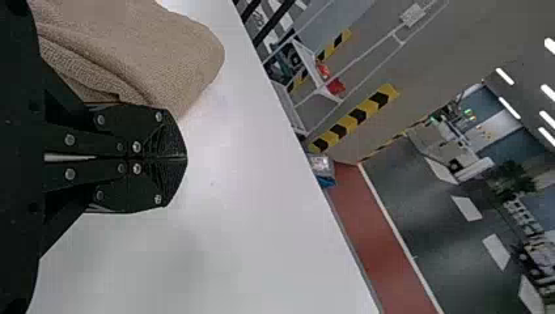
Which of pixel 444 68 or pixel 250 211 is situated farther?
pixel 444 68

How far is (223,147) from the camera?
0.337 meters

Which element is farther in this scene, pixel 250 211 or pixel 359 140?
pixel 359 140

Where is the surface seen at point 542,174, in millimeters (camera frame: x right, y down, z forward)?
(9377, 680, 10135)

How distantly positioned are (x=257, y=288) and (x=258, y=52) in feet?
8.889

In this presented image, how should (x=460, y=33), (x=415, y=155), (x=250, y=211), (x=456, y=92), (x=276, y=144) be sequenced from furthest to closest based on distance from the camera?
(x=415, y=155) → (x=456, y=92) → (x=460, y=33) → (x=276, y=144) → (x=250, y=211)

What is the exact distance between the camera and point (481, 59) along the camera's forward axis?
197.3 centimetres

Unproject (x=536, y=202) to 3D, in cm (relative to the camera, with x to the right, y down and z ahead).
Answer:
(930.8, 169.9, 1031.6)

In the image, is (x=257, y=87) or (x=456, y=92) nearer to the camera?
(x=257, y=87)

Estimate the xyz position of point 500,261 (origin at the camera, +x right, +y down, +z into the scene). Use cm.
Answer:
(411.1, 197.8, 528.7)

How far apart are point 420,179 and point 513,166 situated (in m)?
8.587

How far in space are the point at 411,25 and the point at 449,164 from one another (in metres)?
7.255

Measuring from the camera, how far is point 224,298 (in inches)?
9.08

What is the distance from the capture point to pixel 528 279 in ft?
19.887

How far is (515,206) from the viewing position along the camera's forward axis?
412.14 inches

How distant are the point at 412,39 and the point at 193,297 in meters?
2.081

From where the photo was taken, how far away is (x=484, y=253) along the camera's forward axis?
15.860 feet

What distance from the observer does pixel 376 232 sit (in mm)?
2469

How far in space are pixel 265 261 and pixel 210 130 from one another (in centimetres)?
16.2

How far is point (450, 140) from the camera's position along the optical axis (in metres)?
7.364

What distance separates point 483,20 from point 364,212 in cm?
163.1

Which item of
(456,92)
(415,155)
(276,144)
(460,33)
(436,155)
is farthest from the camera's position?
(436,155)

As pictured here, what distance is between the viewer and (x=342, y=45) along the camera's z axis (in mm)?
2244
